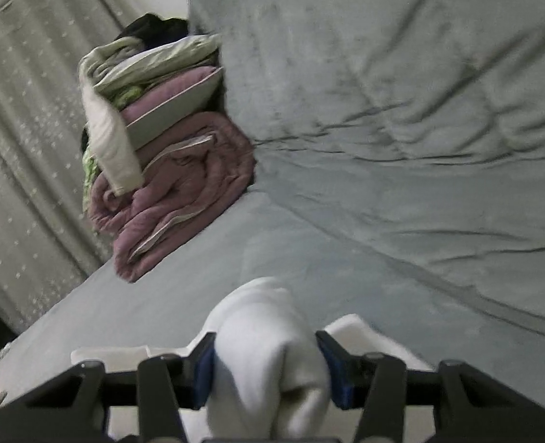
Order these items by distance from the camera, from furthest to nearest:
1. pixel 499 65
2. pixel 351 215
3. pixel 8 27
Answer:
pixel 8 27, pixel 351 215, pixel 499 65

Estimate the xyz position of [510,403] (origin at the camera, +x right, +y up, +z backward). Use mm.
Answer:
(54, -39, -59)

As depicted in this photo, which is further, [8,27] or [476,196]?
[8,27]

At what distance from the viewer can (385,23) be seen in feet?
0.79

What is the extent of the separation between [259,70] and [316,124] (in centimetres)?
20.4

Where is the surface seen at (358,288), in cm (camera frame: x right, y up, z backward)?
(8.8, -6.8, -35.0)

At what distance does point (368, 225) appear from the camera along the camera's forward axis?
1.236 feet

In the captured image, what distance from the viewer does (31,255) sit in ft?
7.89

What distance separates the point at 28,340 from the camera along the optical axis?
126.6 centimetres

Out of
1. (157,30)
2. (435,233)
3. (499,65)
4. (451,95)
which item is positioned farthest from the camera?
(157,30)

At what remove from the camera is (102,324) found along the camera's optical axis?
0.80 m

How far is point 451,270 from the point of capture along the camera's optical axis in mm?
251

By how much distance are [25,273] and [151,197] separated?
2.28 metres

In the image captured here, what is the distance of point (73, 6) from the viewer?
83.67 inches

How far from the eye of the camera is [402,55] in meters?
0.24

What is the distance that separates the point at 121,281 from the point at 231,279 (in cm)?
64.4

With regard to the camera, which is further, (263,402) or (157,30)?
(157,30)

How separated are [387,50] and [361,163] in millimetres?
189

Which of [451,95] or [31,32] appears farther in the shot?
[31,32]

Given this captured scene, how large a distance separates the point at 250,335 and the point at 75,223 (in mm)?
2806

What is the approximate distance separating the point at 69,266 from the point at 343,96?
2.79 meters

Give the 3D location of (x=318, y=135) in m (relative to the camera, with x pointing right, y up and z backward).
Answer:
(0.068, 0.130, -0.520)

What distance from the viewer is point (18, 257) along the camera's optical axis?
2.37 metres
